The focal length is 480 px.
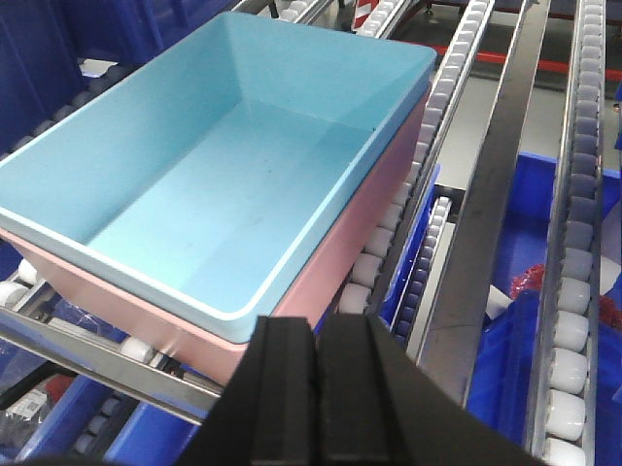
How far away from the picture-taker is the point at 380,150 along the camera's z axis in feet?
1.228

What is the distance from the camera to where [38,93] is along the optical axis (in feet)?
1.882

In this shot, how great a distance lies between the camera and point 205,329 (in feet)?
0.906

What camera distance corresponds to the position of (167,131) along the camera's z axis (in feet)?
1.516

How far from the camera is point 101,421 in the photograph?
0.825 metres

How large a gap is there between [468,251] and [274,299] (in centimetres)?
18.4

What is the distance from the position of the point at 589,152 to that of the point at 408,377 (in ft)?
1.645

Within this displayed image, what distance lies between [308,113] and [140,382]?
0.309 meters

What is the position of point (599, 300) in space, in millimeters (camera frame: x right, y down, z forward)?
(232, 66, 390)

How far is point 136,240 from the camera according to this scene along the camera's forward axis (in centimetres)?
42.4

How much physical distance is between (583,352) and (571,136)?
0.874 feet

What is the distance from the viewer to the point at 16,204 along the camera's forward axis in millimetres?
350

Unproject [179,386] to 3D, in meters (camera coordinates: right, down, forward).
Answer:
(-0.094, 0.122, 0.348)

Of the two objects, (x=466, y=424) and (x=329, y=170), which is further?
(x=329, y=170)

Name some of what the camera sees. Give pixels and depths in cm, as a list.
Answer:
- blue box (215,165): 47.9 cm

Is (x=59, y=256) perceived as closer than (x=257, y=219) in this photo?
Yes

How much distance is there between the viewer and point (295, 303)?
12.61 inches
